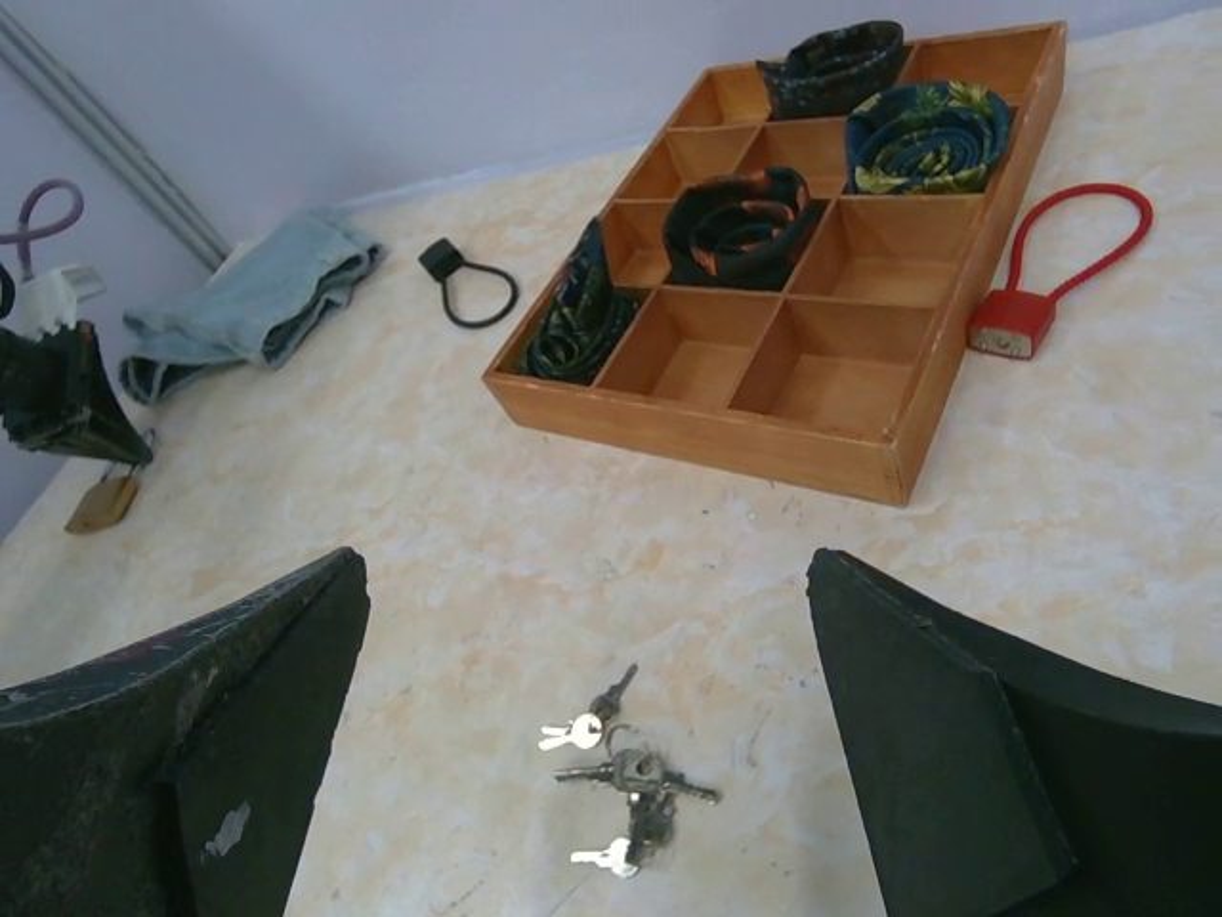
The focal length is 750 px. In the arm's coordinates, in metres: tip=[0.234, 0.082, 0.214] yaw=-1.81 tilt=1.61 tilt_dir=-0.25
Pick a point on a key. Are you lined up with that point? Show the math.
Key: at (583, 734)
Spot straight below the gripper: (802, 842)
Offset right in the image ≈ -0.094 m
Offset up in the image ≈ 0.056 m
Image right, in the arm's axes = (cos(yaw), sin(yaw)) = (cos(-1.81), sin(-1.81)) = (-0.237, -0.972)
Image up, in the arm's axes = (-sin(yaw), cos(yaw)) = (0.972, -0.237)
Move = offset right × image right + offset up × image up = -0.094 × (-0.237, -0.972) + 0.056 × (0.972, -0.237) = (0.077, 0.078) m
New position = tip + move = (0.234, 0.082) + (0.077, 0.078) = (0.311, 0.160) m
Distance to move = √(0.077² + 0.078²) = 0.110 m
Lined up (within 0.02 m)? 0.110 ≥ 0.02, so no
